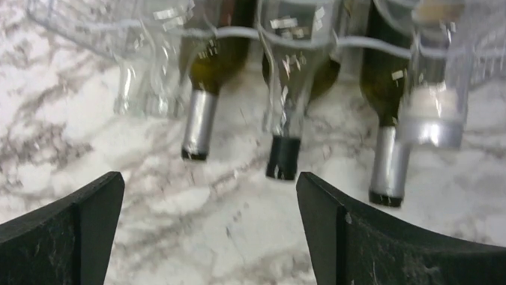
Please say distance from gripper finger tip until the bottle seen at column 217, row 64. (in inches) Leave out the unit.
7.4
